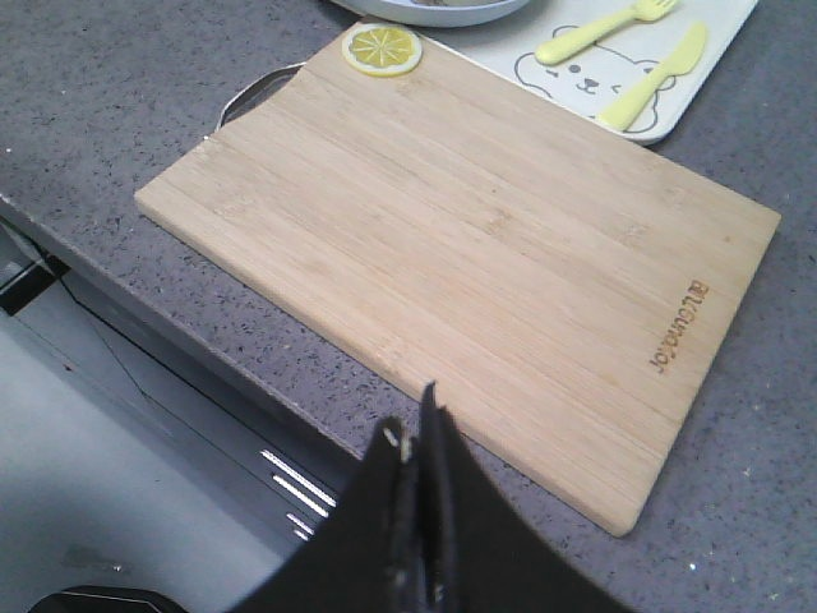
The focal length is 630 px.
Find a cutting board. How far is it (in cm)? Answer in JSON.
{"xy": [478, 242], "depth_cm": 37.7}
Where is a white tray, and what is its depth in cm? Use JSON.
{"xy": [501, 45], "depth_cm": 50.1}
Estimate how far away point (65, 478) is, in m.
1.119
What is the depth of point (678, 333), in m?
0.351
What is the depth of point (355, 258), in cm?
36.5
